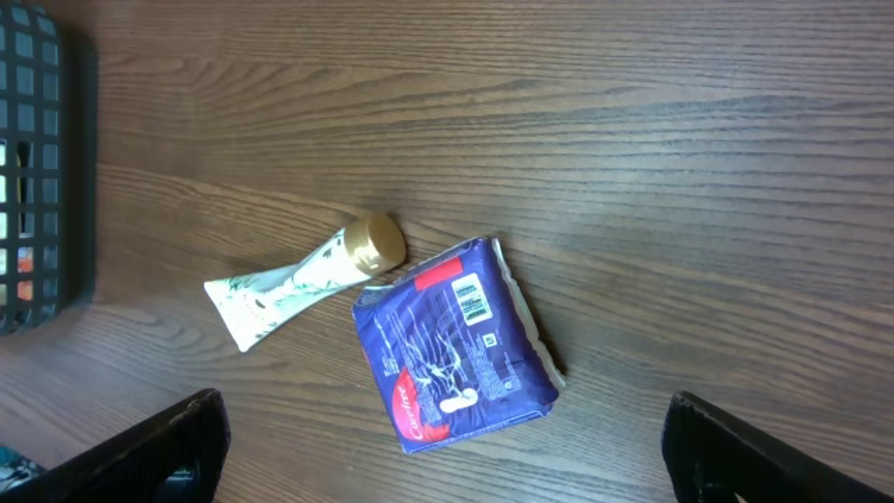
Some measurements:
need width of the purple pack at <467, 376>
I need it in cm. approximately 12.5 cm
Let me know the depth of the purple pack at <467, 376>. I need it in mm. approximately 314 mm
